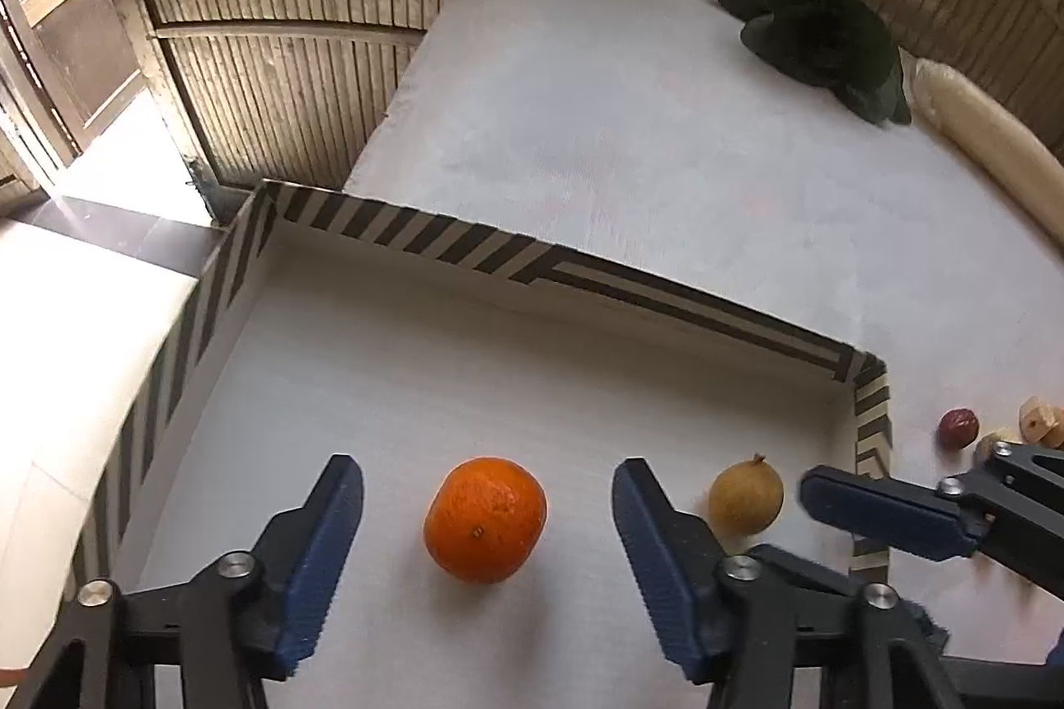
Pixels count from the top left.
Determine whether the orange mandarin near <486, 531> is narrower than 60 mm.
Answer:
yes
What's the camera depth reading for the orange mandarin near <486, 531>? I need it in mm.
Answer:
approx. 112 mm
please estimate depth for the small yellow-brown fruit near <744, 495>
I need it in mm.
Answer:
approx. 128 mm
